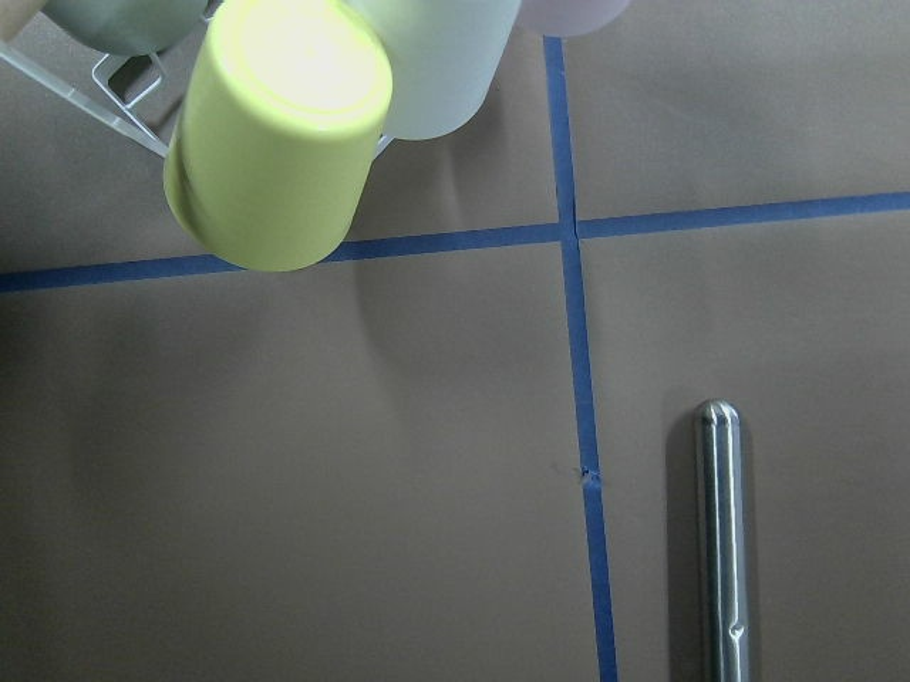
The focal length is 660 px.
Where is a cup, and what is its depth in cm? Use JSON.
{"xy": [286, 105], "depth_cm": 19.3}
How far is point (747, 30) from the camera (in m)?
0.353
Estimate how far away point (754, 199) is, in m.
0.356
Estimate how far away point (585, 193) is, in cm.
35.3
